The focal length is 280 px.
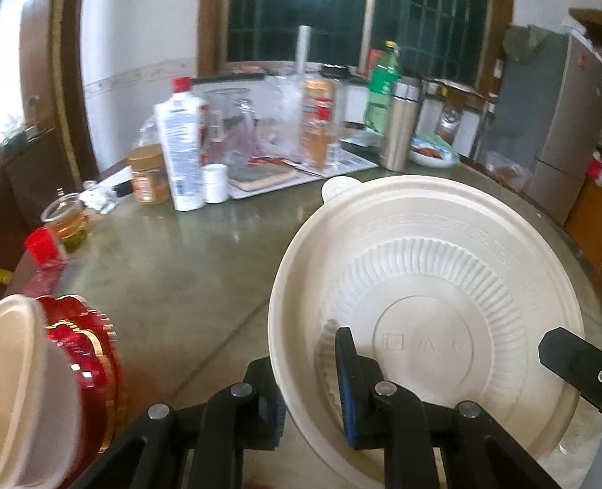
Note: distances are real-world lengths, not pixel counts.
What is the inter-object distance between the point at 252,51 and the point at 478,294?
1712 mm

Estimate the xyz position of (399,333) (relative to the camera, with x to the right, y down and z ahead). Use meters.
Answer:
(0.050, 0.045, 0.129)

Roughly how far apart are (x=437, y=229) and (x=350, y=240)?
0.168 ft

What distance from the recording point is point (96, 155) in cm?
140.1

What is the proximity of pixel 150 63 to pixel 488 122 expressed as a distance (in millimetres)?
2102

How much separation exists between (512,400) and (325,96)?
502 millimetres

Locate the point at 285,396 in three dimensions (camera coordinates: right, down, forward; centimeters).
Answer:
(-0.5, 4.5, 7.3)

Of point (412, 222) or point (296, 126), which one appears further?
point (296, 126)

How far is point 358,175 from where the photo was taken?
1.655 ft

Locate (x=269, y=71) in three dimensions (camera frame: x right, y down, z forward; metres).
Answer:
(-0.181, -0.960, 1.313)

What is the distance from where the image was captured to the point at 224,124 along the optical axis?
41.5 centimetres

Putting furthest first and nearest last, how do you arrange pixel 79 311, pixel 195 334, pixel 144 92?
pixel 144 92 > pixel 195 334 > pixel 79 311

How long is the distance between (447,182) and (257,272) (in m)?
0.24

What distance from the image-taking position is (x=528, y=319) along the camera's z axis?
10.4cm

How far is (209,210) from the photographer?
15.68 inches

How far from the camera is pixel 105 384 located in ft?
0.44

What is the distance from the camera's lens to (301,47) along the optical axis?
3.963ft

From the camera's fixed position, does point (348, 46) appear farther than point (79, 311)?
Yes

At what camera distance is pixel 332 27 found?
125.2cm

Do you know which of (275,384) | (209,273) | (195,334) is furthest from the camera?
(209,273)

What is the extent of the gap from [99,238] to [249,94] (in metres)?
0.33

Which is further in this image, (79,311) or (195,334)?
(195,334)

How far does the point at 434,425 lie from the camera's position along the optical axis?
59 millimetres
